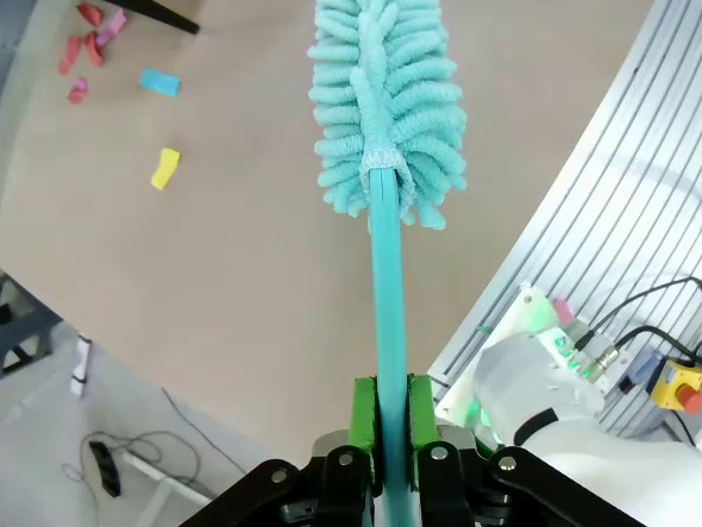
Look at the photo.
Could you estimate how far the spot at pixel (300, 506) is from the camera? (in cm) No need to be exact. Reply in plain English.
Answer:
The spot at pixel (300, 506) is at a depth of 9 cm.
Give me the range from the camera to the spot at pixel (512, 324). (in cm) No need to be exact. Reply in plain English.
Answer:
The distance from the camera to the spot at pixel (512, 324) is 57 cm.
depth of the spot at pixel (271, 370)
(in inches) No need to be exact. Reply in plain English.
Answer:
The depth of the spot at pixel (271, 370) is 19 in.
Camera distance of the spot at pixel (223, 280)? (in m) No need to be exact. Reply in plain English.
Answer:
Seen from the camera, the spot at pixel (223, 280) lies at a depth of 0.45 m.
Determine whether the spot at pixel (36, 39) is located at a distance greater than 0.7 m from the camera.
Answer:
yes
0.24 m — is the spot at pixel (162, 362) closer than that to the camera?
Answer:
no
